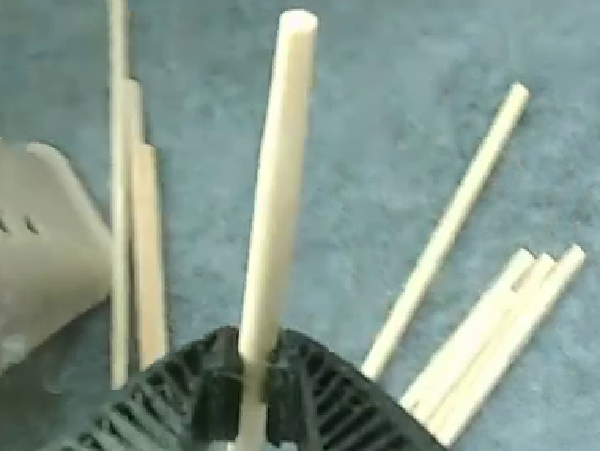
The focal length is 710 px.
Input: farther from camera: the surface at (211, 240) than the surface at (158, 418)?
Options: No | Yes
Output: Yes
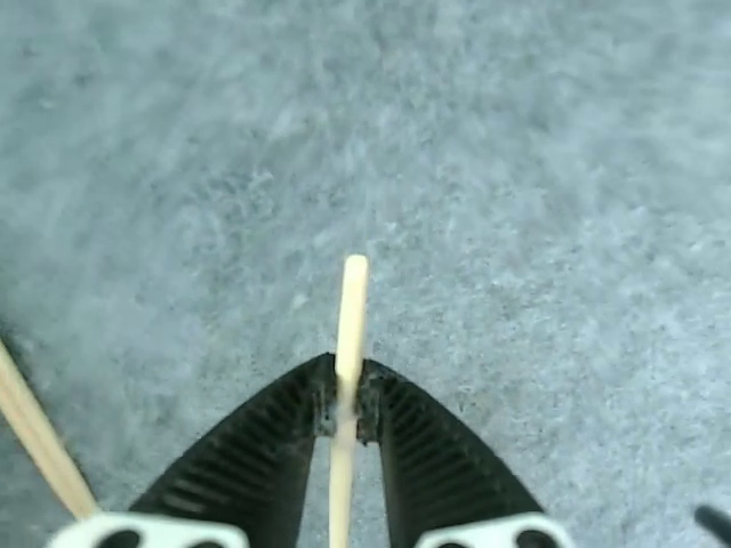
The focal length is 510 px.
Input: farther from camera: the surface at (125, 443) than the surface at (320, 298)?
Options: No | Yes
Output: Yes
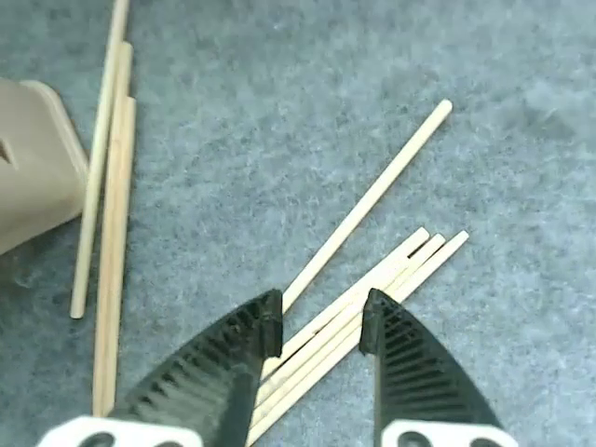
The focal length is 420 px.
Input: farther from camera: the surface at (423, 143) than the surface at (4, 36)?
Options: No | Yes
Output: No
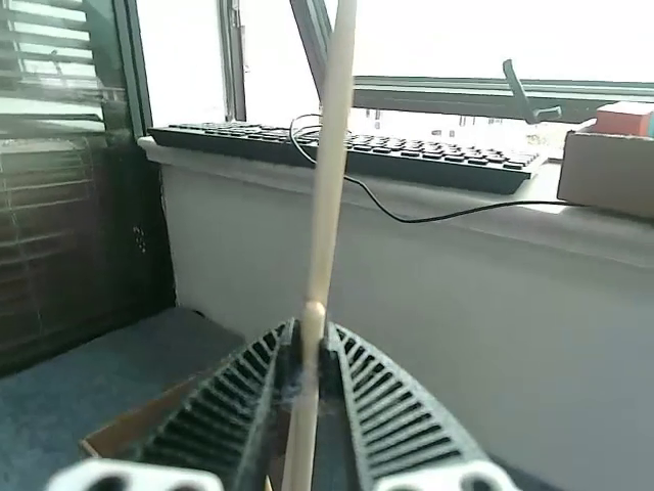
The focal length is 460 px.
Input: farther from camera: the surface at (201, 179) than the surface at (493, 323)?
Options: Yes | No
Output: Yes
